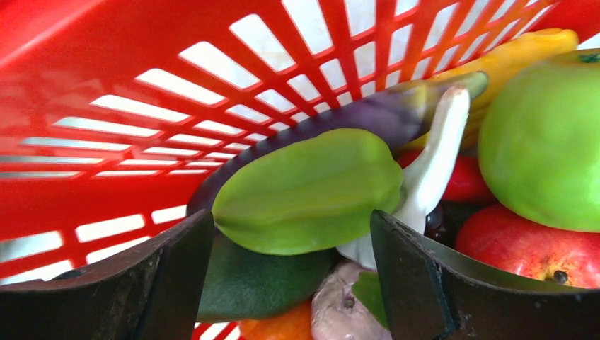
Are the gripper fingertips closer than 60 millimetres to the green apple? Write 1 for yes and 0 for no. 0
Check whether the red fruit at (544, 253) lies right of the TCP. Write 1 for yes and 0 for no. 1
For alignment with the red basket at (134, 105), would you move the gripper left or right? Left.
the depth at the red basket? 98 millimetres.
